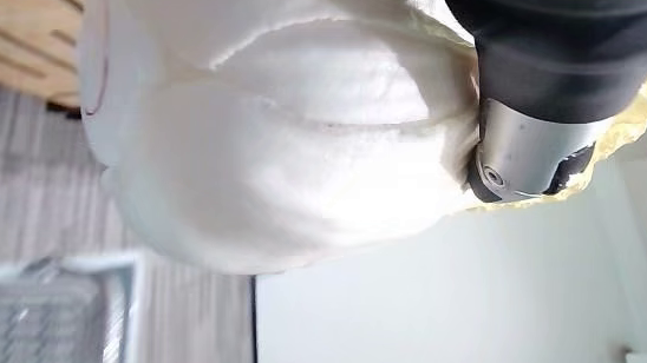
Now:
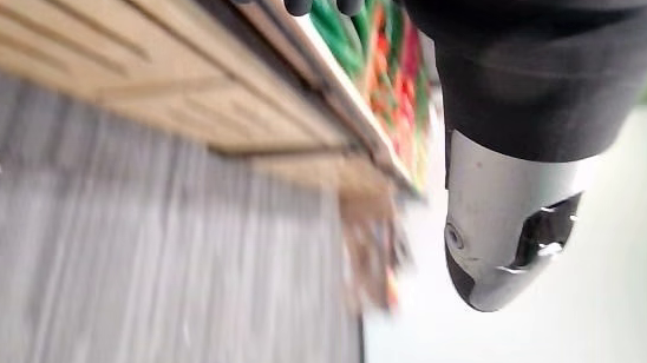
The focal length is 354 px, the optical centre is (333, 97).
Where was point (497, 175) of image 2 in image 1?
on the gripper
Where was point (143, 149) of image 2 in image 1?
out of view
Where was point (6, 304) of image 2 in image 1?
out of view
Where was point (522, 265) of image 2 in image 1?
on the gripper
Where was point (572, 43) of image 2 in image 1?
on the gripper
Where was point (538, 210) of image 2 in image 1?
on the gripper
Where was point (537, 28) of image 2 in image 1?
on the gripper
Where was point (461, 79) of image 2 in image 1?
on the gripper
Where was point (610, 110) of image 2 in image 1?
on the gripper
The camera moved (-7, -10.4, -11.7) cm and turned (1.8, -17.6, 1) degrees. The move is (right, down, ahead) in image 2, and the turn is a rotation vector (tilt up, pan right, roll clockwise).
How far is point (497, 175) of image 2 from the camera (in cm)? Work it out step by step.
In image 1: it moves with the camera, so can't triangulate
Estimated depth ≈ 9.0 cm
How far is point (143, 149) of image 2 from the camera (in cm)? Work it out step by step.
In image 1: out of view, so can't triangulate
Estimated depth ≈ 90.6 cm
